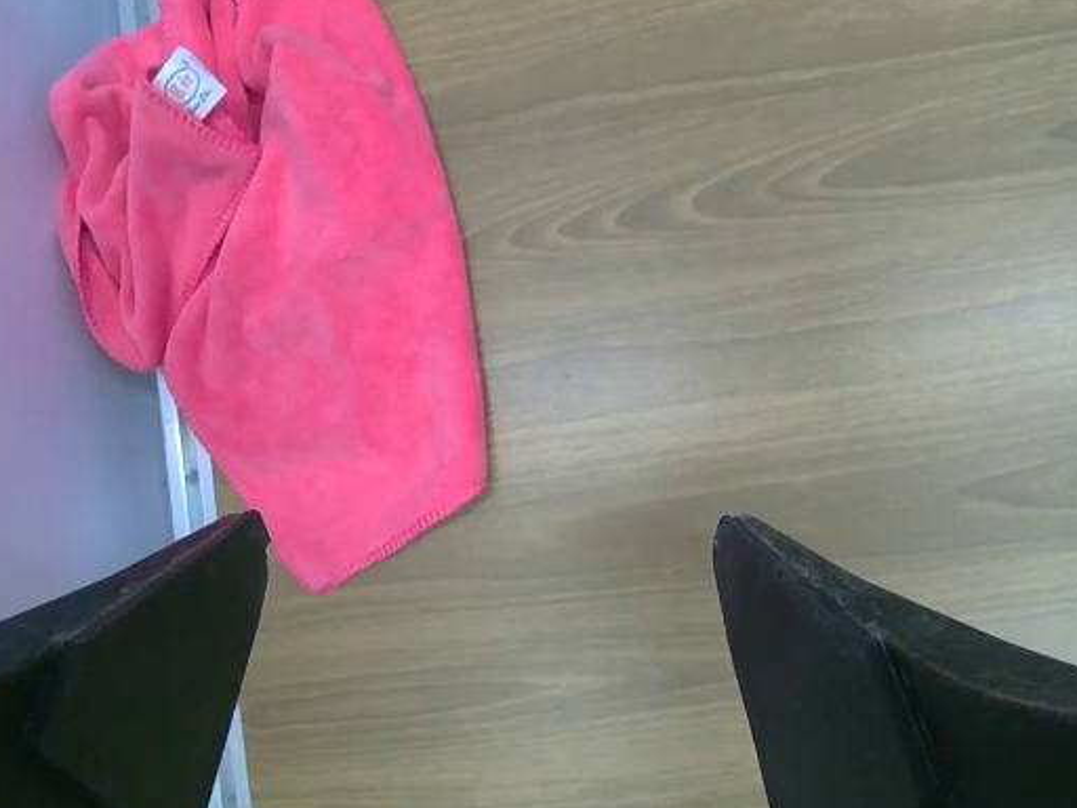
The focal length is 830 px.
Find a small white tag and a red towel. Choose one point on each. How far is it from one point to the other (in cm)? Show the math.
Small white tag: at (186, 81), depth ~ 39.2 cm
Red towel: at (266, 249), depth ~ 39.5 cm
Difference in the image plane ~ 8.9 cm
Depth difference = 39.5 - 39.2 = 0.3 cm
Straight-line distance = sqrt(difference in the image plane**2 + depth difference**2) = sqrt(8.9**2 + 0.3**2) = 8.9 cm
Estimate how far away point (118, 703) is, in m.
0.097
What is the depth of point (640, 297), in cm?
38.2
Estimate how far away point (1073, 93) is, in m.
0.348
